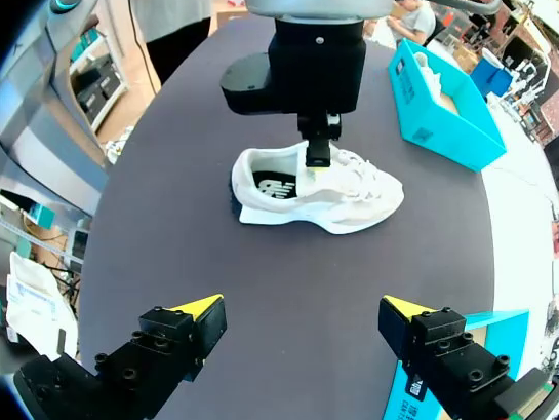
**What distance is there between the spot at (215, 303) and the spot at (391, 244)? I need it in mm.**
346 mm

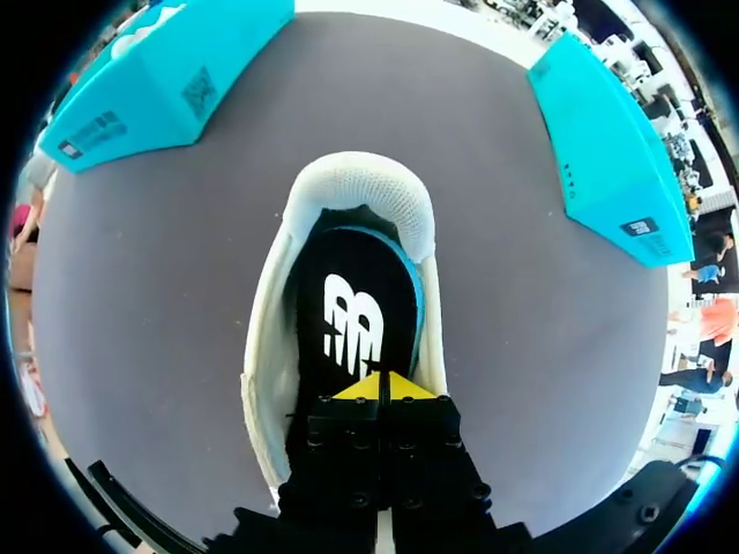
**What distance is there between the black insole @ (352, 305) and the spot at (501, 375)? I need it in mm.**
168 mm

